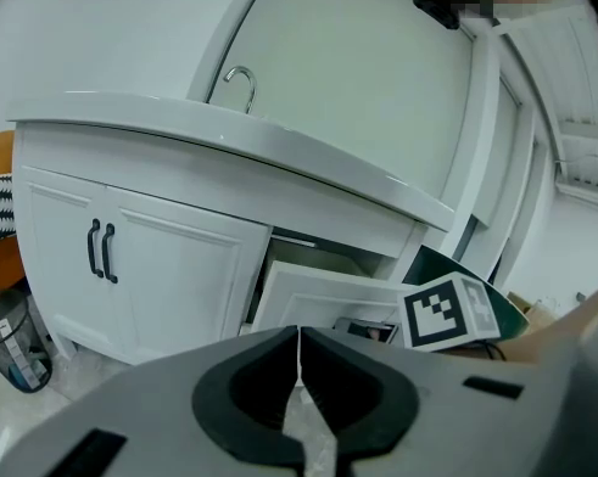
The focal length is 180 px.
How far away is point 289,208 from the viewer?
295mm

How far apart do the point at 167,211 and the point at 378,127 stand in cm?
110.3

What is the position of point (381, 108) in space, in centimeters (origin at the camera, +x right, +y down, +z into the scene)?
(47.5, -74.2, 87.1)

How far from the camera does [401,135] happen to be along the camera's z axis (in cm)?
94.8

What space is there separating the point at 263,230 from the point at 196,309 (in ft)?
0.733

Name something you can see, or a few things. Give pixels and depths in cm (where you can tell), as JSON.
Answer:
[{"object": "faucet", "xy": [251, 84], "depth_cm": 49.5}, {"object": "cabinet doors", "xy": [104, 253]}, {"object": "drawer", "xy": [322, 297], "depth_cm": 24.3}]

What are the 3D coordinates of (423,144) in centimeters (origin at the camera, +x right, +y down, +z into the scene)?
(81.2, -61.5, 99.0)

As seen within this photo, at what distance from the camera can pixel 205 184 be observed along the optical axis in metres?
0.255

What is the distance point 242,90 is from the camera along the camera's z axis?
72.6 cm

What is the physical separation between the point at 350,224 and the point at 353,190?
0.075 meters

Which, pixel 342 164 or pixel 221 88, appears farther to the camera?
pixel 221 88

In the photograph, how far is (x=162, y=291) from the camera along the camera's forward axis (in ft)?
1.004

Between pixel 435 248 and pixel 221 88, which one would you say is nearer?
pixel 221 88

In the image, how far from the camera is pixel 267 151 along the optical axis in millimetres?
224

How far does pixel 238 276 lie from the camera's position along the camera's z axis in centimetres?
32.3

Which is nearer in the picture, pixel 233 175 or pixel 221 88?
pixel 233 175

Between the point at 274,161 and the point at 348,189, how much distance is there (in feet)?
0.394

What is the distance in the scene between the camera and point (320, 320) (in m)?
0.265
